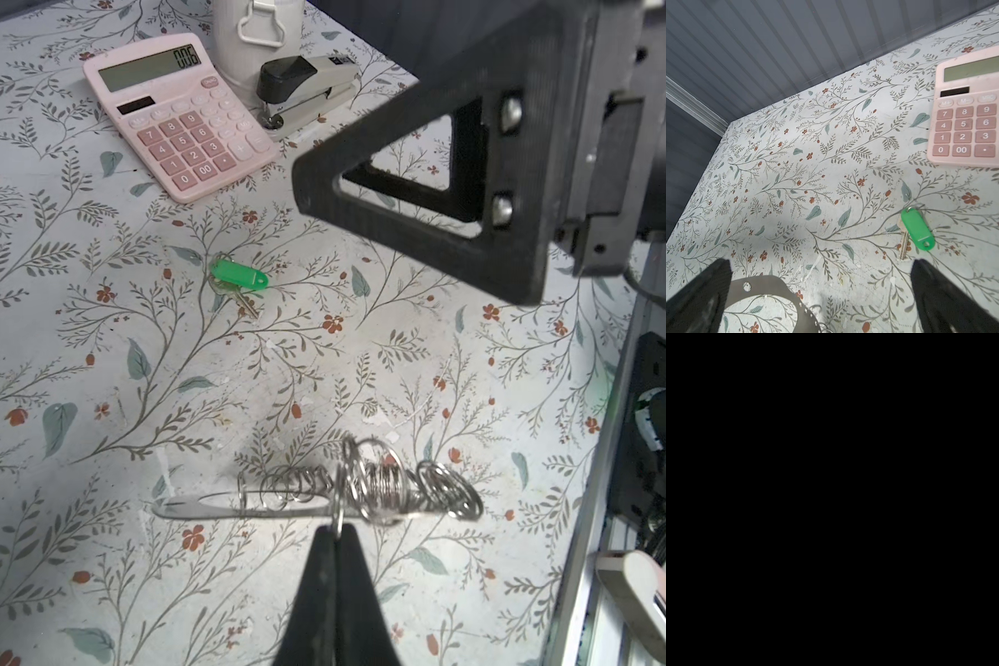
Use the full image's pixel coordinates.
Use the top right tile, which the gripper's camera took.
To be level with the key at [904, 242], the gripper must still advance 98 millimetres.
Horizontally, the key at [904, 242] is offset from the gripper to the right.
